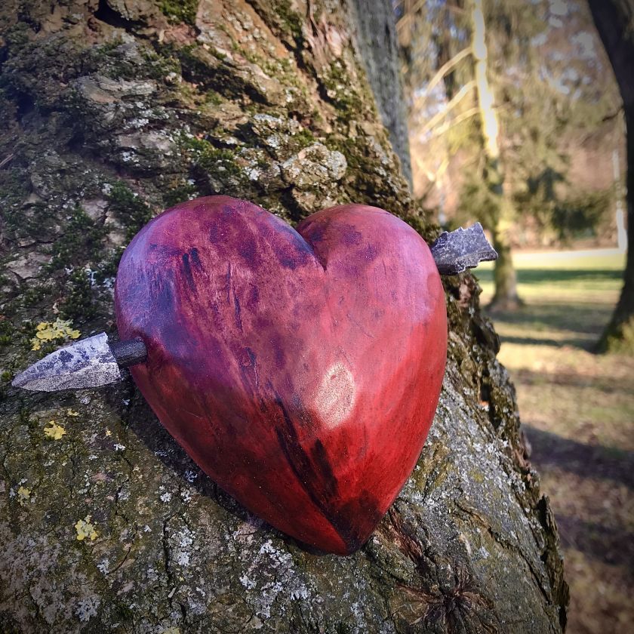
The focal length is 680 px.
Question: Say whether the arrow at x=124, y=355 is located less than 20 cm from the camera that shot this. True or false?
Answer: false

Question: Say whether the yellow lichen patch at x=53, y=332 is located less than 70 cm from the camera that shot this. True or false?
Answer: true

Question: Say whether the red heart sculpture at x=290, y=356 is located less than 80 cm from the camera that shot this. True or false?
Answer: true

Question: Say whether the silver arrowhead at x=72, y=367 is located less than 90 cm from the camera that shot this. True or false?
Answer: true

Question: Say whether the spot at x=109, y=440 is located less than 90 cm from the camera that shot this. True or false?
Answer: true

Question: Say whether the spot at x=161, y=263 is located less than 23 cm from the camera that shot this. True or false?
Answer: false

